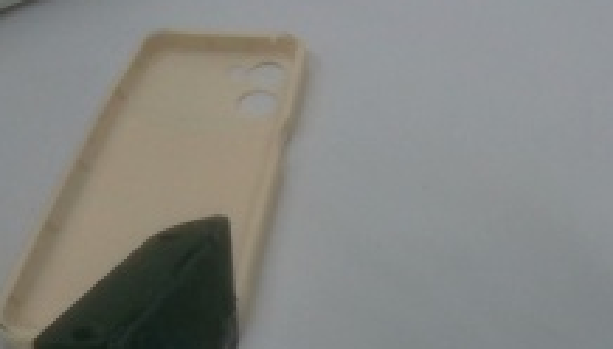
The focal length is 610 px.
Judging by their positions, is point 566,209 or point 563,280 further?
point 566,209

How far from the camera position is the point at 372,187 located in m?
0.248

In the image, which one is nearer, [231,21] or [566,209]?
[566,209]

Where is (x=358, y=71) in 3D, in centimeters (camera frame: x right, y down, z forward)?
(2.6, -4.9, 29.8)

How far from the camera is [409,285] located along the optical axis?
215 mm

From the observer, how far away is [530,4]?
12.80 inches

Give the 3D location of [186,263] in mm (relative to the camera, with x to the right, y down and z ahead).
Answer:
(-15, 12, 84)

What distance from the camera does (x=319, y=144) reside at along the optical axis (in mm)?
267

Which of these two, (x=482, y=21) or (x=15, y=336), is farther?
(x=482, y=21)

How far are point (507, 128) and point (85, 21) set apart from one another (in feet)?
0.735

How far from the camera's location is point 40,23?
34.5 centimetres

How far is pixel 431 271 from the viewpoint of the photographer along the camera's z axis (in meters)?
0.218

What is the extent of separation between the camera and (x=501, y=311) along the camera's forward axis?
0.667 ft

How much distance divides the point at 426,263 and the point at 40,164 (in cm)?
16.5

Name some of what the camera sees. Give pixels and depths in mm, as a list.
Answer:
- tan case [164,159]: 268 mm

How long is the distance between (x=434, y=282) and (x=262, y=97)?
0.124 metres

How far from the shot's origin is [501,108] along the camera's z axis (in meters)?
0.272
